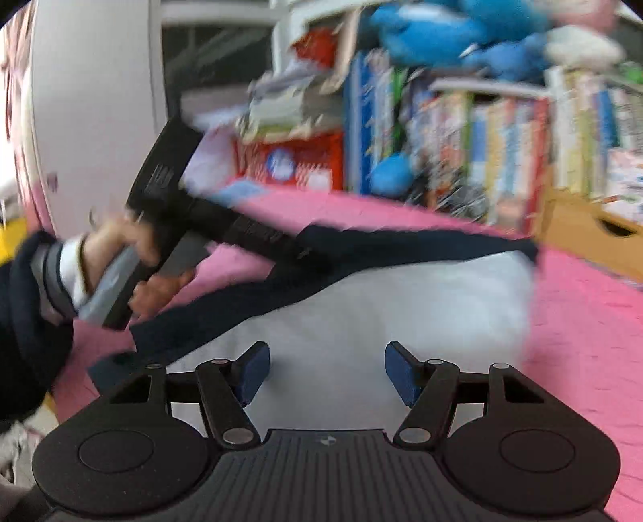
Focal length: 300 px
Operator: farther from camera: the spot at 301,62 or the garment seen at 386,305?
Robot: spot at 301,62
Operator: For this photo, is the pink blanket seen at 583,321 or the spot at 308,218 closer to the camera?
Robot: pink blanket seen at 583,321
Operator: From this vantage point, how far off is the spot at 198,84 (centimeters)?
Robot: 60.5
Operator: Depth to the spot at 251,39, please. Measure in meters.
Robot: 0.650
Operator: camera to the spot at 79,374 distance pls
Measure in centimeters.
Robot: 23.3
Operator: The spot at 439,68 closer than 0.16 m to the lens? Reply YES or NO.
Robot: NO
